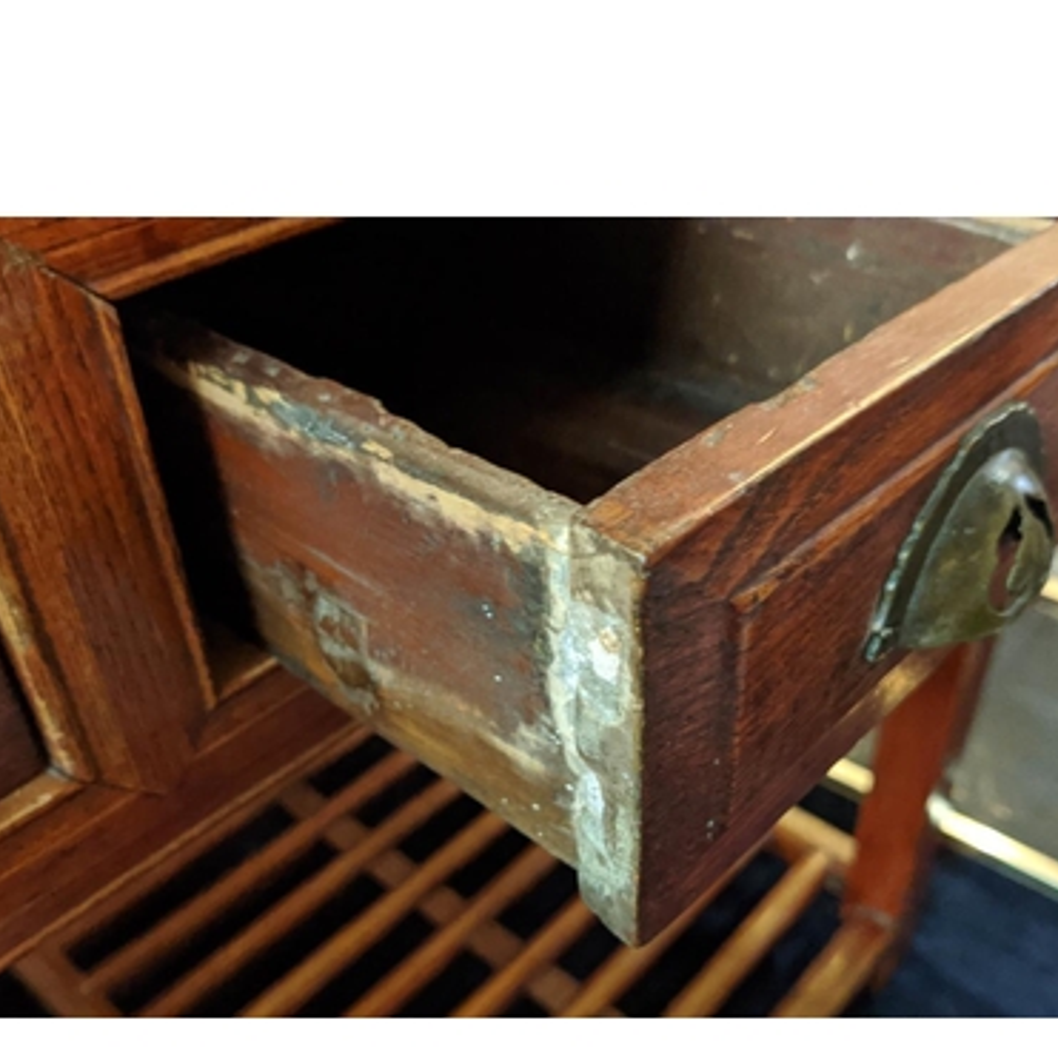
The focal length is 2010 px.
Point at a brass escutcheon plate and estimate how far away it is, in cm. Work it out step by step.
Pixel: (973, 543)
Edge pixels: (876, 660), (1039, 423)
Size in the image = √((1039 − 876)² + (660 − 423)²) = 288 px
Physical size ≈ 8.9 cm
Depth = focal length × physical size / size in the image = 2010 × 8.9 / 288 = 62.1 cm
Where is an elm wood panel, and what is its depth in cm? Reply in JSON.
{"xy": [794, 497], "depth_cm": 54.5}
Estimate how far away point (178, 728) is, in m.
0.70
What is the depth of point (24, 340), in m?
0.59
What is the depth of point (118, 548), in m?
0.65
